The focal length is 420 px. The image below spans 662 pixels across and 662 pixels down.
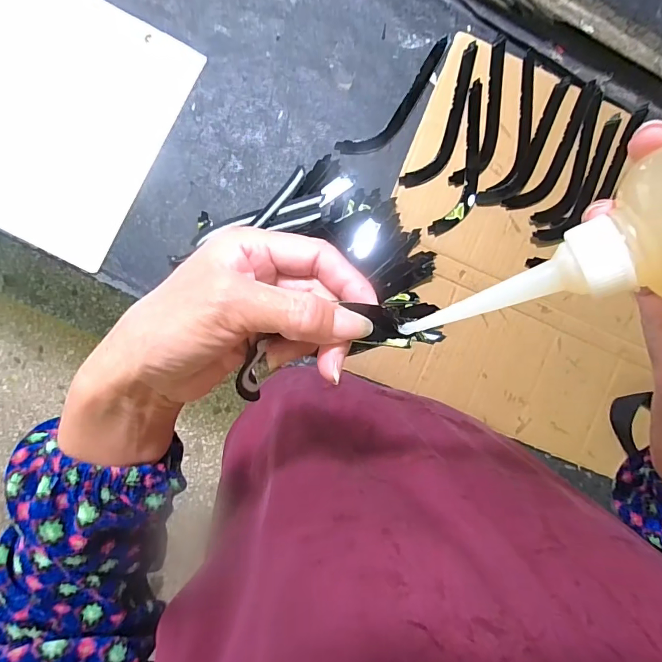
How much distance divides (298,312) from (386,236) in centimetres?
40.4

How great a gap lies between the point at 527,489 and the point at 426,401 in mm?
134

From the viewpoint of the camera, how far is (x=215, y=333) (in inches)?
6.68

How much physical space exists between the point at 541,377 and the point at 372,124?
419mm

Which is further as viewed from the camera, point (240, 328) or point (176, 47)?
point (176, 47)

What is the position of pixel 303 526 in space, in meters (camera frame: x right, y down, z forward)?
(-0.015, 0.105, 0.225)

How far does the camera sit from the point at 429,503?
0.239 meters

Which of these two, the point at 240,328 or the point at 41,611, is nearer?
the point at 240,328

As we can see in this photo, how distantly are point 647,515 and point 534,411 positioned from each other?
1.143 feet

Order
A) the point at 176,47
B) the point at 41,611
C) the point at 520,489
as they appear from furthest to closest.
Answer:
the point at 176,47 > the point at 520,489 > the point at 41,611

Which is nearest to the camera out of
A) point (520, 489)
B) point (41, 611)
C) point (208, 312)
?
point (208, 312)

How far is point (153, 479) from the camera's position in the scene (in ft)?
0.718

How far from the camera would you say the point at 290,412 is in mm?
366

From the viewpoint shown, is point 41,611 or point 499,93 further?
point 499,93

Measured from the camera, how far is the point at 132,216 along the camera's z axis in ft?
1.814

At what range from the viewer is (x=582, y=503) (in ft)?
0.875

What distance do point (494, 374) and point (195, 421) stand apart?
104.7 cm

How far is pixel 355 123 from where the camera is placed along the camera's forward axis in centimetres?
56.5

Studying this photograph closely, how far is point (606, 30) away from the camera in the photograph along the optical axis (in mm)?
569

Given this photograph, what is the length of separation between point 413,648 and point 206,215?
51.7 cm

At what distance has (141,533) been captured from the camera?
23.3 cm

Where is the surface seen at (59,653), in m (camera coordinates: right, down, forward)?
(-0.139, 0.165, 0.214)

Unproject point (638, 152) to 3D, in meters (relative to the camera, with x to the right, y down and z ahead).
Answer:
(0.104, -0.061, 0.142)
